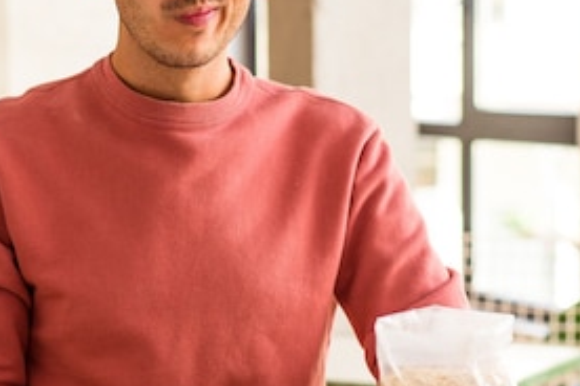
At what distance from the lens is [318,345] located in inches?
70.7

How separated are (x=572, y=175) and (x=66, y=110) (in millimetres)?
4718

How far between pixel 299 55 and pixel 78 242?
301 centimetres

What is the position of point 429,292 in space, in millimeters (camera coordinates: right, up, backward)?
(144, -103, -1830)

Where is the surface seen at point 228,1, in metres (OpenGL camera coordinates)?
(-0.06, 0.18, -1.69)

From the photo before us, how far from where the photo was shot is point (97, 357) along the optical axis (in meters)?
1.72

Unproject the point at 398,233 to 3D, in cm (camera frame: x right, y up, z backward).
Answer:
(11, -4, -185)

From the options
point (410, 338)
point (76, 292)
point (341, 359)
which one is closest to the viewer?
point (410, 338)

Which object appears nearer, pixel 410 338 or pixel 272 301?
pixel 410 338

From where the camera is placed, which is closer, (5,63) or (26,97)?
(26,97)

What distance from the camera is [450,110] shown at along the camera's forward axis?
6.95 metres

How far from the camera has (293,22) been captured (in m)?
4.72

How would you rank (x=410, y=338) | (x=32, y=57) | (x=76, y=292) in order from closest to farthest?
1. (x=410, y=338)
2. (x=76, y=292)
3. (x=32, y=57)

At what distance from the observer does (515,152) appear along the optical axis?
661cm

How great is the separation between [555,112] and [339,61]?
6.13 ft

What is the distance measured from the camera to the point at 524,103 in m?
6.57

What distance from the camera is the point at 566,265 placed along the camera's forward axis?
20.4 feet

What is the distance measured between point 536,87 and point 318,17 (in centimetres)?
203

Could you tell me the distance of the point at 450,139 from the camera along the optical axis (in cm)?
694

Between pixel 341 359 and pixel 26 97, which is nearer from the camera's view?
pixel 26 97

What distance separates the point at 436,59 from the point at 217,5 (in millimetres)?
5389

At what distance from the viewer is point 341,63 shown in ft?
15.4

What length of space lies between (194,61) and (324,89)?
9.86 ft
